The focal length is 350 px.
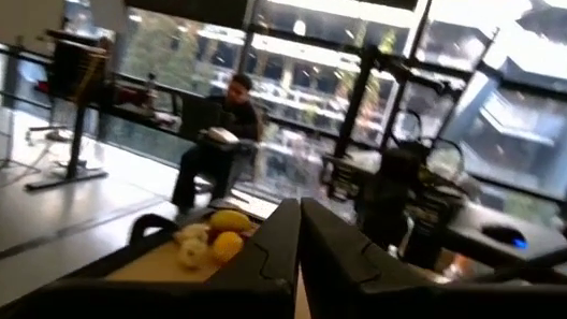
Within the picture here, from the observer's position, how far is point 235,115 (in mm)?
2651

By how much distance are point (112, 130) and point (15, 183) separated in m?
1.27

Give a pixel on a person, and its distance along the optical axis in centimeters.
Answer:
[219,143], 206.3 centimeters

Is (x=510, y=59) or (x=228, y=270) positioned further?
(x=510, y=59)

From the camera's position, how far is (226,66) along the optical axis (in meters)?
3.37

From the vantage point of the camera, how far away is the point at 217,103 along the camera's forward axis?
2409mm

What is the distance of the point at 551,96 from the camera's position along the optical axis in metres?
3.01

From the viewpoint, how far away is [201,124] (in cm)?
235.0

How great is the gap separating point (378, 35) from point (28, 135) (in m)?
3.51

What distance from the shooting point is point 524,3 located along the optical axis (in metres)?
2.88

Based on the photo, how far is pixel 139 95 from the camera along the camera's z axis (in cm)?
239.6

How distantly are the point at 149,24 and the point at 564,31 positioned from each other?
3.66 m

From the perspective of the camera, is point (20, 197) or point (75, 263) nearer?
point (75, 263)

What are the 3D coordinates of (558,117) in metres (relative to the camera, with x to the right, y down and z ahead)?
(2.314, -0.354, 3.024)

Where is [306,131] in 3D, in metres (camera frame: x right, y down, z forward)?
(0.213, -0.266, 3.333)

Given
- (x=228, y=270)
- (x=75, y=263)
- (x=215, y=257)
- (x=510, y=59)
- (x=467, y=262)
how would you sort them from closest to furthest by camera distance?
(x=228, y=270)
(x=215, y=257)
(x=467, y=262)
(x=75, y=263)
(x=510, y=59)

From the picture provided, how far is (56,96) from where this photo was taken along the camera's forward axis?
223.3 centimetres

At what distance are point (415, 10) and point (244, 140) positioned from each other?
1838 millimetres
